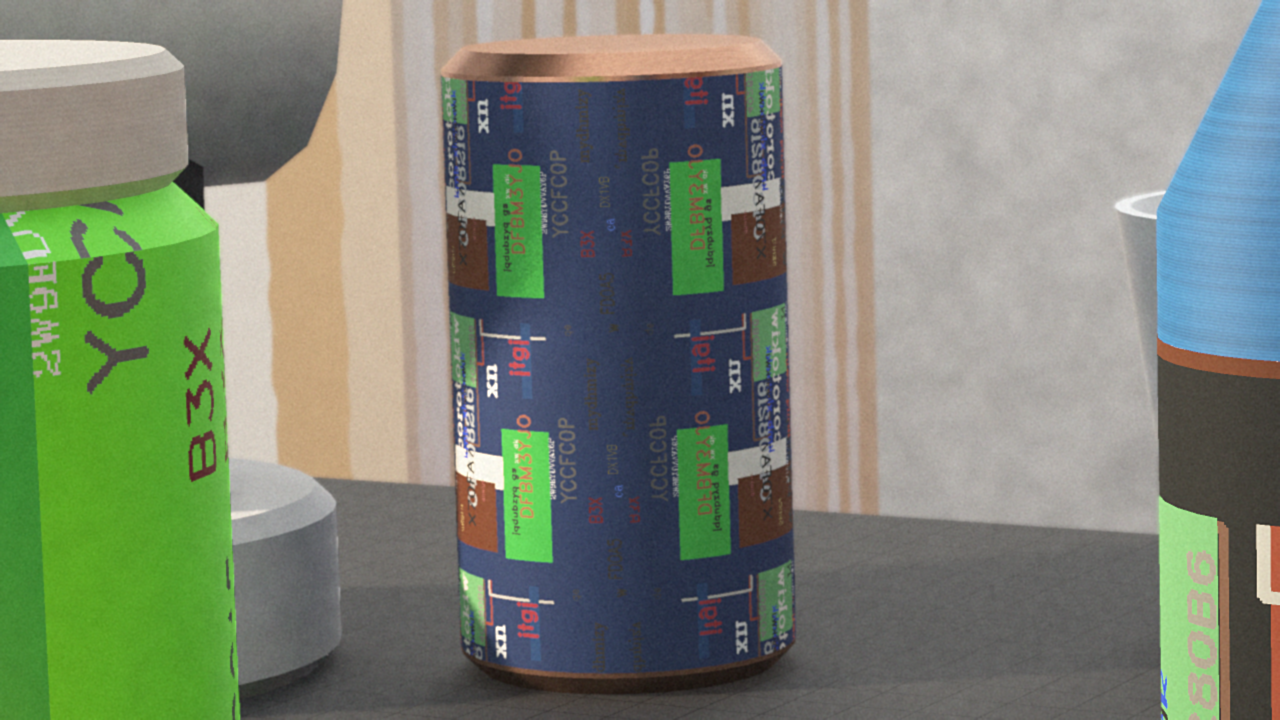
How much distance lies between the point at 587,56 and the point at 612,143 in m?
0.017

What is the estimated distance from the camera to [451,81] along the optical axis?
2.593 ft

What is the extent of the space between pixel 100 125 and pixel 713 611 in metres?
0.360

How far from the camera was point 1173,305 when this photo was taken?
1.737 ft

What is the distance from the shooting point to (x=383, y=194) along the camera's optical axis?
7.040 ft

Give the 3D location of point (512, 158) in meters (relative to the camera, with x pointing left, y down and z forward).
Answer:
(0.024, -0.038, 0.778)

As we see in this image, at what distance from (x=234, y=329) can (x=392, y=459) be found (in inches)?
4.60

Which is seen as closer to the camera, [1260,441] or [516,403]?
[1260,441]

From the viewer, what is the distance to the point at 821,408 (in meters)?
2.568

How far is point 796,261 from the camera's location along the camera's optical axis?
8.304ft

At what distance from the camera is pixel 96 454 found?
0.442 metres

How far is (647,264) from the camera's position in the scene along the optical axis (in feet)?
2.543

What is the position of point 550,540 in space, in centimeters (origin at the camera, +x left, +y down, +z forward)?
(1.7, 3.4, 78.5)

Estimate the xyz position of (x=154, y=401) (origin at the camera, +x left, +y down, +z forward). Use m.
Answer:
(0.052, 0.004, 0.448)

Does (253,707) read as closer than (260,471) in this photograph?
Yes

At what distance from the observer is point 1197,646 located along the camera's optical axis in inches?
20.85

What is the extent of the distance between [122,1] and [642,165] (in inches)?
4.02

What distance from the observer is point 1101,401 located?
13.360 feet

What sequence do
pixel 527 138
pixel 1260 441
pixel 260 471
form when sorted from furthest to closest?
pixel 260 471, pixel 527 138, pixel 1260 441

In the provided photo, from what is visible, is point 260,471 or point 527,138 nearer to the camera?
point 527,138

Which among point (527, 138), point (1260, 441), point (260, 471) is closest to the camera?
point (1260, 441)

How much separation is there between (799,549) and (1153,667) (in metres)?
0.150

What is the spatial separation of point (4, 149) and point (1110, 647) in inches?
16.71
